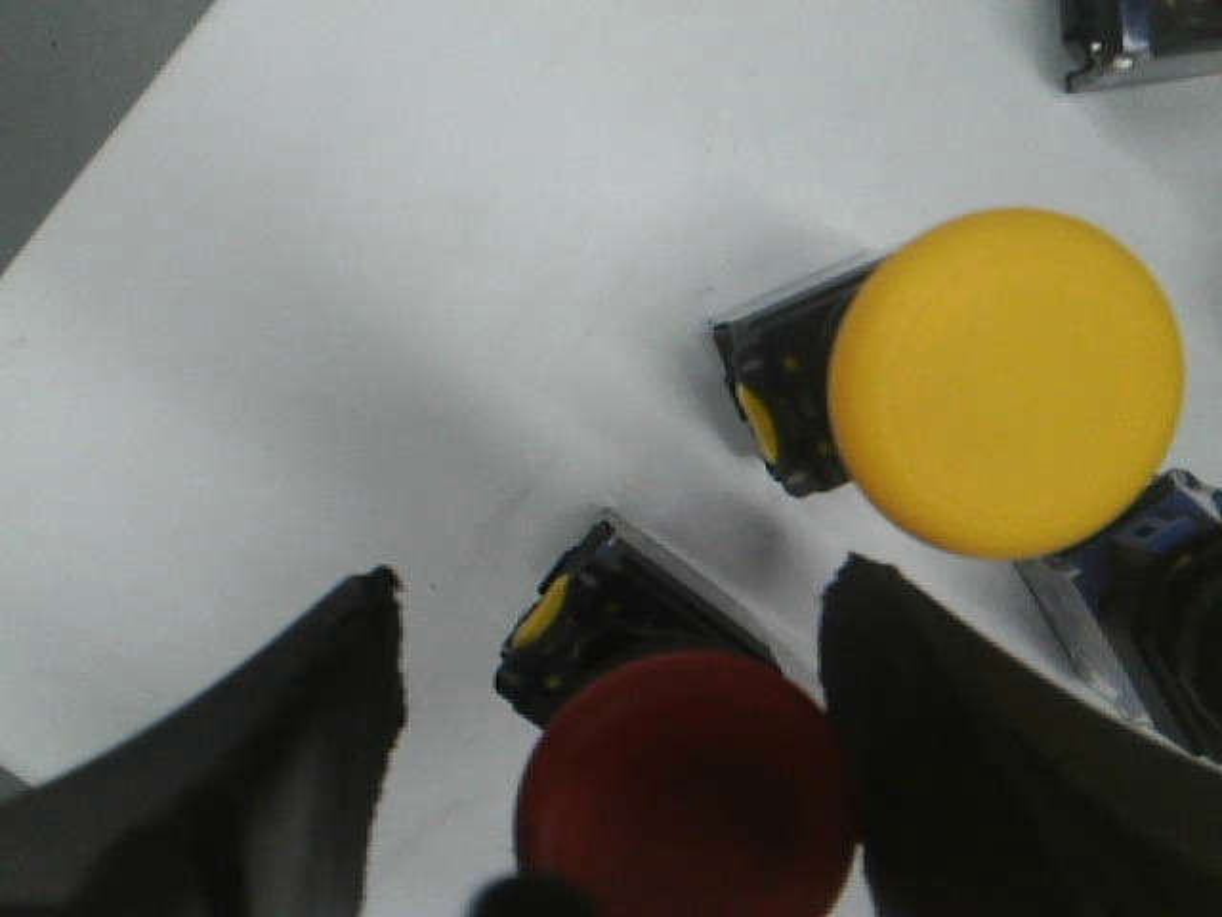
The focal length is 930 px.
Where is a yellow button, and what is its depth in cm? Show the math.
Position in the image: (1007, 367)
Endpoints: (829, 383), (1182, 383)
Span in pixels = 1182 - 829 = 353 px
True span ≈ 3.7 cm
Distance from the camera = focal length × true span / span in pixels = 930 × 3.7 / 353 = 9.7 cm
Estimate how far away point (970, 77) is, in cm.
17.1
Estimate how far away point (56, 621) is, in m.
0.168
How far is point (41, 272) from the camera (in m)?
0.162
